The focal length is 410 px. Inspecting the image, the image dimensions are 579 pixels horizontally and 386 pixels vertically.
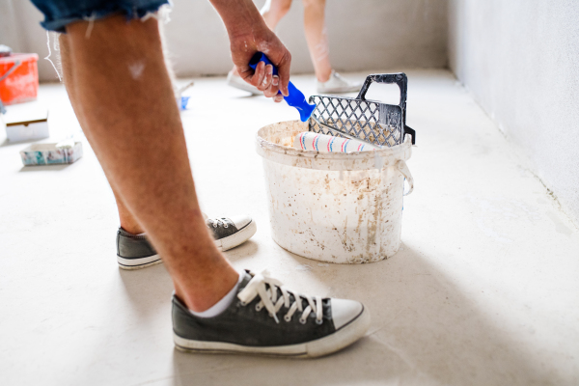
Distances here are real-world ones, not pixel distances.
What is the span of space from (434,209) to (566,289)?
0.40 meters

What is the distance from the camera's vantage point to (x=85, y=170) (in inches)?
61.0

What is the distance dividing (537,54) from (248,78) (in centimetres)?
100

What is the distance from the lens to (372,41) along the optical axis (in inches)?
148

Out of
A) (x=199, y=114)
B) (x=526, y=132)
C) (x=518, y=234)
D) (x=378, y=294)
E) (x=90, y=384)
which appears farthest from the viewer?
(x=199, y=114)

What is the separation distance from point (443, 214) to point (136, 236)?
780 mm

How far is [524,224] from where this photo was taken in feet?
3.34

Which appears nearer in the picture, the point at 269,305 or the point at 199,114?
the point at 269,305

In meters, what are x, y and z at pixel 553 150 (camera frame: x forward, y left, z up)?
(1.16, -0.75, 0.12)

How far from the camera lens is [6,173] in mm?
1549

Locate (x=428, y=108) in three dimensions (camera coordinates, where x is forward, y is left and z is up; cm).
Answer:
(228, -78, 47)

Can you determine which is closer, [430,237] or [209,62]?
[430,237]

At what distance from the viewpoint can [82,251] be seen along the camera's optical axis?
1002 millimetres

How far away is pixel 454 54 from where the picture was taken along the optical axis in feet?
10.8

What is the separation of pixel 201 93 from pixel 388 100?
139cm

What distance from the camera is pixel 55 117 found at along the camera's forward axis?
241cm

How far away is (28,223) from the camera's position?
3.75 feet

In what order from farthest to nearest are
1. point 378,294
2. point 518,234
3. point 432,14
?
1. point 432,14
2. point 518,234
3. point 378,294

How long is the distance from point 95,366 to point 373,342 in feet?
1.48

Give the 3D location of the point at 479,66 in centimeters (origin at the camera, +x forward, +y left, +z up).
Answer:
(232, -108, 72)

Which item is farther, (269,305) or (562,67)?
(562,67)

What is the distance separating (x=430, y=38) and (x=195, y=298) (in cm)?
374

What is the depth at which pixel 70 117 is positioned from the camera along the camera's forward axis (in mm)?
2422
